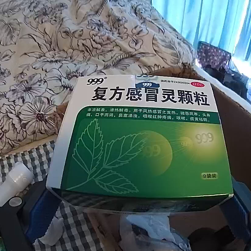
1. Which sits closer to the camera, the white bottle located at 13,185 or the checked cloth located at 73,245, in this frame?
Looks like the checked cloth.
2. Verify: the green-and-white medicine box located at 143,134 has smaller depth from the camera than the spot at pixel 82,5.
Yes.
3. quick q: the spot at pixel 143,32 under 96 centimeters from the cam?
Yes.
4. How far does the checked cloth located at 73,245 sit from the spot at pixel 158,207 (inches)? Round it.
Just about 9 inches.
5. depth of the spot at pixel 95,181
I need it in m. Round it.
It's roughly 0.08 meters from the lens.
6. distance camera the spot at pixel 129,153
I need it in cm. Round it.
The depth is 9 centimeters.
